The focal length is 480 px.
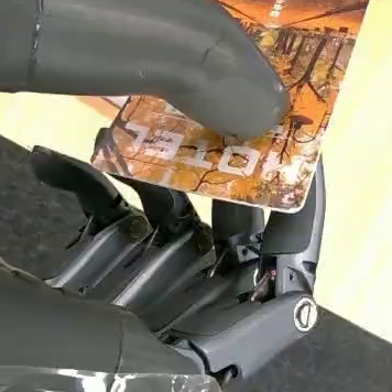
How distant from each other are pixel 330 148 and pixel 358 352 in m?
1.207

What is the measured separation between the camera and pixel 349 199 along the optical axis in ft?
1.524

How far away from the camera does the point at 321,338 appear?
139.8cm

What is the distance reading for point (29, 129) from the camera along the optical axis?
35.7 centimetres

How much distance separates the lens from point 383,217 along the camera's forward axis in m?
0.482

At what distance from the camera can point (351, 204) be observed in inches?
18.34

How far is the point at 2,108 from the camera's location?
35.3 centimetres

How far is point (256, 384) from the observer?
1.338 metres

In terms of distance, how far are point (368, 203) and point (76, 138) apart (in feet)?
0.945

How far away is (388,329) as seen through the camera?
506 millimetres

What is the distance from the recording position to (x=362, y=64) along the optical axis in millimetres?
449

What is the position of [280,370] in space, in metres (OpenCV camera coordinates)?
(0.245, 0.509, 1.360)

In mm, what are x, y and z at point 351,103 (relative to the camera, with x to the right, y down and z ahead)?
(152, -90, 451)

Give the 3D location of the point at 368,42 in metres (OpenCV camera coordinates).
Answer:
(0.168, -0.151, 0.448)
